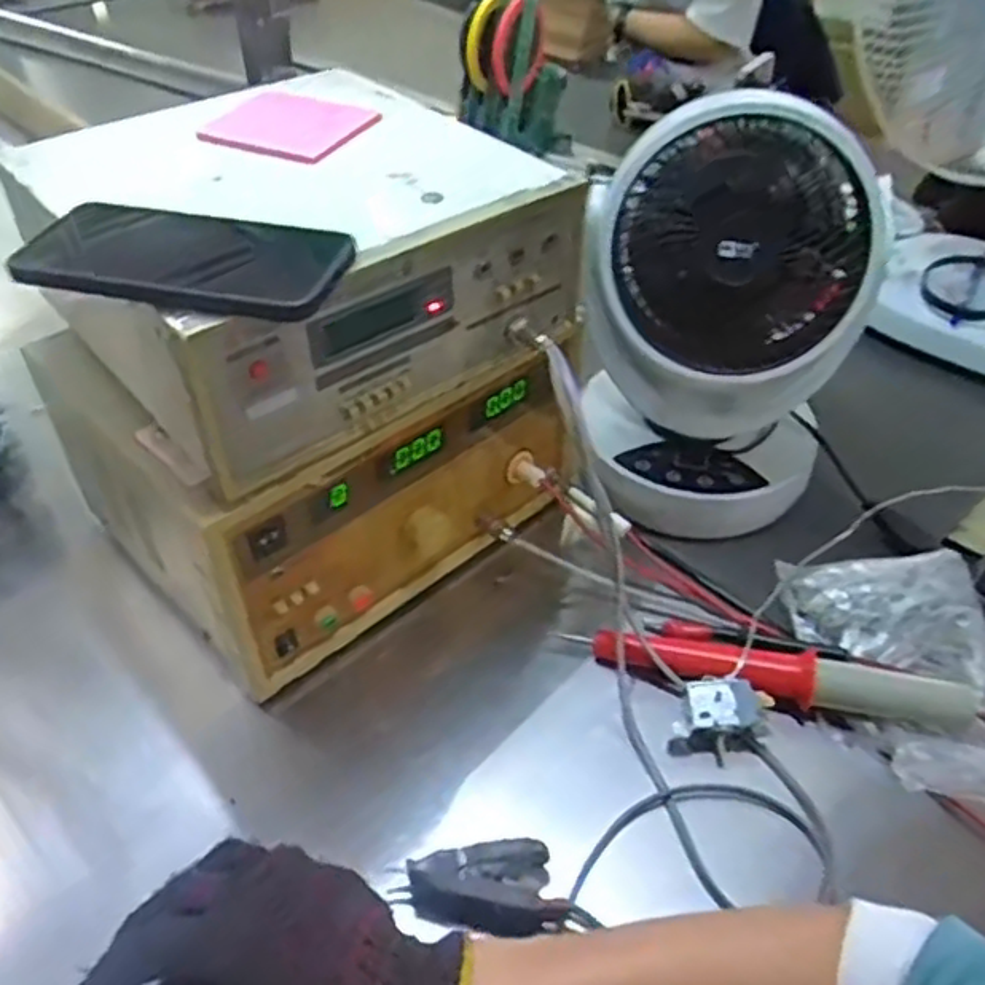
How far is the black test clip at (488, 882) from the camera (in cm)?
50.3
